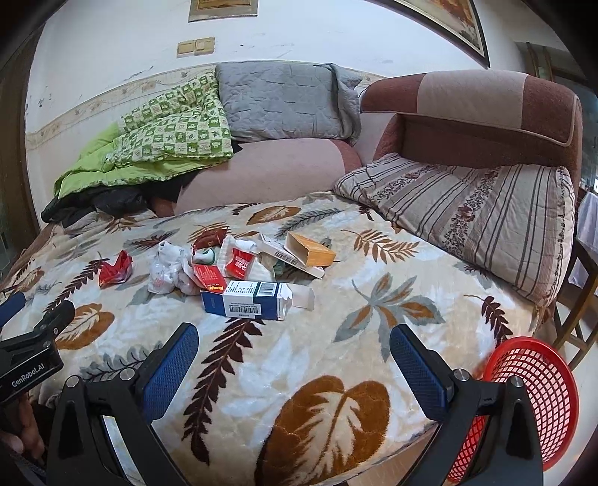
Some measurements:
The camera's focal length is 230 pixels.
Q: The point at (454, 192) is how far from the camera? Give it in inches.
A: ~19.1 inches.
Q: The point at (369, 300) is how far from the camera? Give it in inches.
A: ~12.2 inches.
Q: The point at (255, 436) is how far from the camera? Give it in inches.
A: ~6.2 inches.
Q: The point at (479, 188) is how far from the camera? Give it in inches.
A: ~17.0 inches.
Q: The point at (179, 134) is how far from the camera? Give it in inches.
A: ~23.7 inches.
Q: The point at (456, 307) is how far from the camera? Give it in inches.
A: ~10.8 inches.
